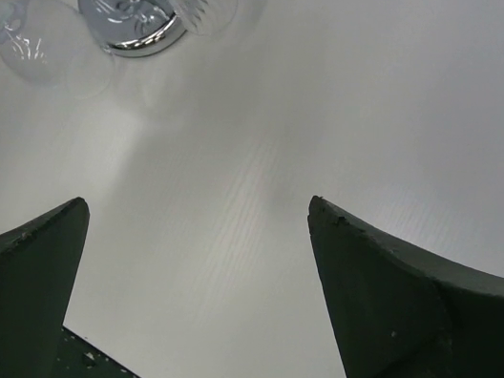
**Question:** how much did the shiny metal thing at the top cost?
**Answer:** can't tell from the photo

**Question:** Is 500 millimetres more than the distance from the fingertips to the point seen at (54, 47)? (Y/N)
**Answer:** Y

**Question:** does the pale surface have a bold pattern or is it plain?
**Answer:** it's mostly plain

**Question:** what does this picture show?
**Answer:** two dark gripper fingers over a mostly bare, pale surface, with some clear, see-through items and a shiny metal object at the top left.

